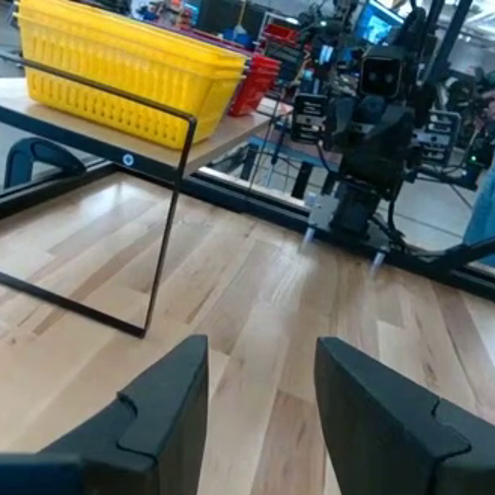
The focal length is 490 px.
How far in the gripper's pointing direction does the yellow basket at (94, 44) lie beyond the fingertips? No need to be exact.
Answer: 27cm.
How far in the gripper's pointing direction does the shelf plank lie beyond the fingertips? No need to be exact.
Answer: 29cm.
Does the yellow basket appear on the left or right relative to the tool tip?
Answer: Left.
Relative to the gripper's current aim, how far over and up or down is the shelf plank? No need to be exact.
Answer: Left by 18cm; up by 6cm.
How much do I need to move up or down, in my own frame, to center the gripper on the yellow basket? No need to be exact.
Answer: Up by 9cm.
